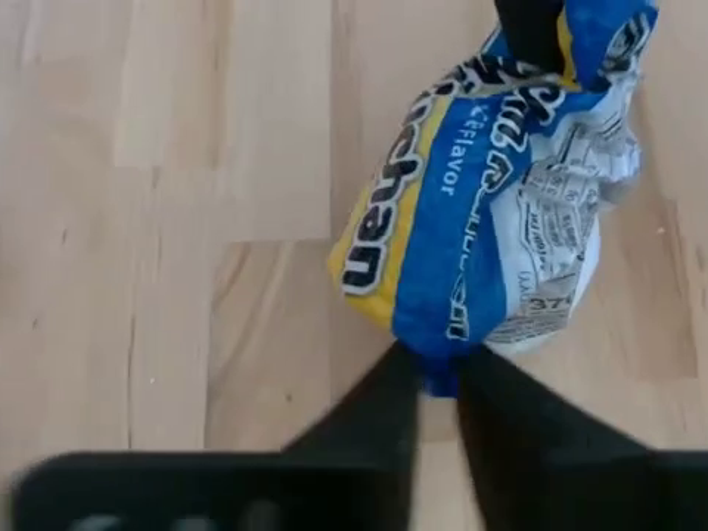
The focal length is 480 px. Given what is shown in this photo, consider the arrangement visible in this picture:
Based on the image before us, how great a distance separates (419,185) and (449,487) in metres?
0.115

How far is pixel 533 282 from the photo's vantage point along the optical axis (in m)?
0.098

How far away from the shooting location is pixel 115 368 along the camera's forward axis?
183 mm

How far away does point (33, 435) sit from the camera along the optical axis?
0.179m

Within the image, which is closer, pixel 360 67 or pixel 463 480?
pixel 463 480

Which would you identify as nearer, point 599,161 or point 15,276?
point 599,161

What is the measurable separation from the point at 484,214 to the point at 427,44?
146 millimetres

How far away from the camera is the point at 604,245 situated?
0.602 ft

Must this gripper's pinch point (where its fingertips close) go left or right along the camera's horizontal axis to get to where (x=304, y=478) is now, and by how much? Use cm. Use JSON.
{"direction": "left", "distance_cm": 2.3}

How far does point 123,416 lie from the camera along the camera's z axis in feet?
0.584

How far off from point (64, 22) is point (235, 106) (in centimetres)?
9.2

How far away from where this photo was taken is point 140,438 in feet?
0.576

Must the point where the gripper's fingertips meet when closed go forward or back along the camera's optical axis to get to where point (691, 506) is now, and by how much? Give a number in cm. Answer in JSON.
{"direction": "back", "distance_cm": 7.4}

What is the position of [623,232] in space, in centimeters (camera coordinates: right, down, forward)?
(10.9, -1.4, 18.4)

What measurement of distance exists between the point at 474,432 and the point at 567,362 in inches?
4.13

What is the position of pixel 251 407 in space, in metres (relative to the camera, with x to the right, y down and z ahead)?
(-0.037, 0.052, 0.176)

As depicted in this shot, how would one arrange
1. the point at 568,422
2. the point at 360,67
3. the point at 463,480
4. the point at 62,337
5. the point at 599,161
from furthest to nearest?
1. the point at 360,67
2. the point at 62,337
3. the point at 463,480
4. the point at 599,161
5. the point at 568,422

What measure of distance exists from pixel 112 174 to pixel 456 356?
0.171m

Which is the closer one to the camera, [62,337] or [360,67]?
[62,337]

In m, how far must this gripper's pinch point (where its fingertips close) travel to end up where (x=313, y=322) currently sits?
0.083

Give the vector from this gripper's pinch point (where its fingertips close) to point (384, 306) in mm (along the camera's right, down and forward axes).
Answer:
(-13, -11, -7)

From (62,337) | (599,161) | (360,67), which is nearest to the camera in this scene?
(599,161)

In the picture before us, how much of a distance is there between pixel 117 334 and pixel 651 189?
220 mm

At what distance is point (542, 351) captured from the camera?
17.4 centimetres

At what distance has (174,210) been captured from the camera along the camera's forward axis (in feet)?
0.652

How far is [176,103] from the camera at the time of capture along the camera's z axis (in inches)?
8.34

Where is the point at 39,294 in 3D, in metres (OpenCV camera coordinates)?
(-0.120, 0.011, 0.193)
